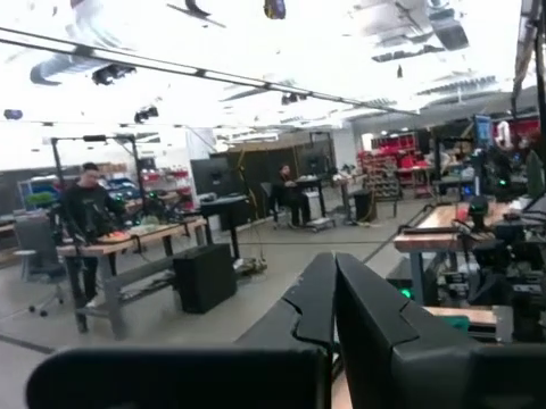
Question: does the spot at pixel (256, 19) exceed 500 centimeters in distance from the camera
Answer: Nope

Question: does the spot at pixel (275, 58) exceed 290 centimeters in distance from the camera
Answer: Yep

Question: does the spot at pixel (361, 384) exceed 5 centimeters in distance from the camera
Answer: Yep

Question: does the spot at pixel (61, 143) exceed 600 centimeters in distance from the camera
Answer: Nope

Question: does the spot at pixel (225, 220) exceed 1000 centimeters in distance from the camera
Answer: Nope

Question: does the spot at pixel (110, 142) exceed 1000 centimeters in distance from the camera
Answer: Nope

